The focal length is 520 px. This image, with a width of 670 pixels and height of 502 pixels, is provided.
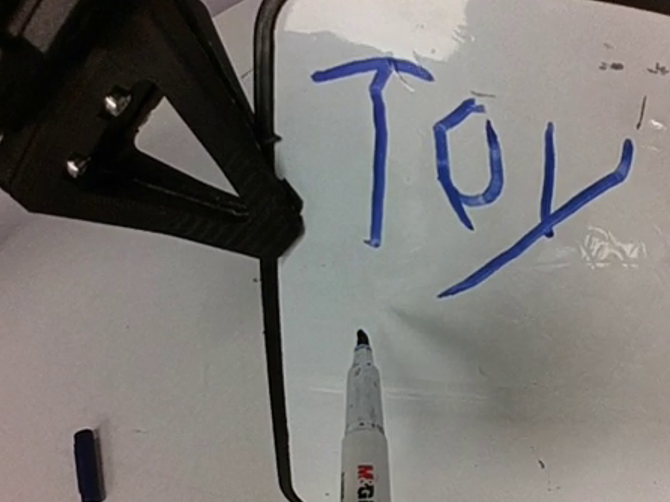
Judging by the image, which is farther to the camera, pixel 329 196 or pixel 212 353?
pixel 212 353

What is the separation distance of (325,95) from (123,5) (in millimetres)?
57

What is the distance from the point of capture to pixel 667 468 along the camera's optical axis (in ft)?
0.481

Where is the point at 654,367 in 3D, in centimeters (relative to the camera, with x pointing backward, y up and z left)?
(-13.4, -3.5, -9.7)

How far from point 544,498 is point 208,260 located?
25.3 centimetres

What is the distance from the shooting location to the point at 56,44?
9.4 centimetres

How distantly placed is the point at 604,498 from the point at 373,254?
128mm

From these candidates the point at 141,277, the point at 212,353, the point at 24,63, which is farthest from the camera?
the point at 141,277

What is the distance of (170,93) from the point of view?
122mm

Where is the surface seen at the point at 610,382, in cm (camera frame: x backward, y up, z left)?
(-14.1, -4.0, -8.5)

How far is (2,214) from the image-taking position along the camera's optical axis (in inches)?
16.22

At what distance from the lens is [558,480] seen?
163 mm

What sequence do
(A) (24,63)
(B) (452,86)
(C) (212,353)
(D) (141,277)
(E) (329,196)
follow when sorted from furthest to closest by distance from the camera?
(D) (141,277) → (C) (212,353) → (E) (329,196) → (B) (452,86) → (A) (24,63)

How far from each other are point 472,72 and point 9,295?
14.67 inches

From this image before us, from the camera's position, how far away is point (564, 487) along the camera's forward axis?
0.164m

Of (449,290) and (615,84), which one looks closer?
(615,84)

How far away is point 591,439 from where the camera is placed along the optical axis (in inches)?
5.97

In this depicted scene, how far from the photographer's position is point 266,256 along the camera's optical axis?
153 millimetres

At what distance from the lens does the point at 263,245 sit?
0.151 metres

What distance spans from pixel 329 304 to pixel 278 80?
0.225 feet

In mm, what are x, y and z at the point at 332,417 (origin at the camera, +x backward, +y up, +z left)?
(-179, -59, 1)

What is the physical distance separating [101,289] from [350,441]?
0.951 feet

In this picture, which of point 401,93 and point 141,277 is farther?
point 141,277
